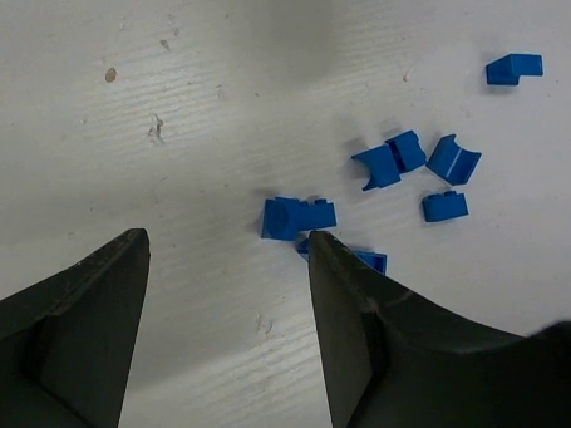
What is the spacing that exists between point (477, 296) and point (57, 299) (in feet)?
0.597

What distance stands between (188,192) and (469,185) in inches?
4.85

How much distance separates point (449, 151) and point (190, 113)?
0.362 ft

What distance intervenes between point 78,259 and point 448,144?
157mm

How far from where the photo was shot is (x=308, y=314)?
19.9cm

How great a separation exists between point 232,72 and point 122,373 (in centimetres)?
12.3

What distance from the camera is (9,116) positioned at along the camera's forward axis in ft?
0.562

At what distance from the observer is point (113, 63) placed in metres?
0.182

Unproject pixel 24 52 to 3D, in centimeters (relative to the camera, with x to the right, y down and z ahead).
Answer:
(-9.7, -6.0, 17.3)

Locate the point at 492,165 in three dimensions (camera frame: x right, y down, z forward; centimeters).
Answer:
(9.3, -2.2, 22.5)

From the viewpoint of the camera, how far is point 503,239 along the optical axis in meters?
0.225

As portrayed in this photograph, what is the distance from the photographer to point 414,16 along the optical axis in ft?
0.714

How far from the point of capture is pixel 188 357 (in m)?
0.186

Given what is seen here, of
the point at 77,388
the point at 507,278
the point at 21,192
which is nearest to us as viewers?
the point at 77,388

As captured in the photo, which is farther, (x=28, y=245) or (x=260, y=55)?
(x=260, y=55)

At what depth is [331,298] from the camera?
0.377ft

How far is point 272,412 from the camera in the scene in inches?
7.63

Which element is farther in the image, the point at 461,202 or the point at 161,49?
the point at 461,202

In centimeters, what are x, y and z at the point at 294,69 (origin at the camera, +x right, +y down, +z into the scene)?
(0.4, -6.0, 20.2)

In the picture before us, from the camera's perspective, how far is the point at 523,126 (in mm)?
230

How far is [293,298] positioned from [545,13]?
18.2 centimetres

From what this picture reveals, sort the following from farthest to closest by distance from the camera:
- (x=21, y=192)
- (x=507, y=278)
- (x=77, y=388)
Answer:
1. (x=507, y=278)
2. (x=21, y=192)
3. (x=77, y=388)

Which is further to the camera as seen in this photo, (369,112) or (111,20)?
(369,112)
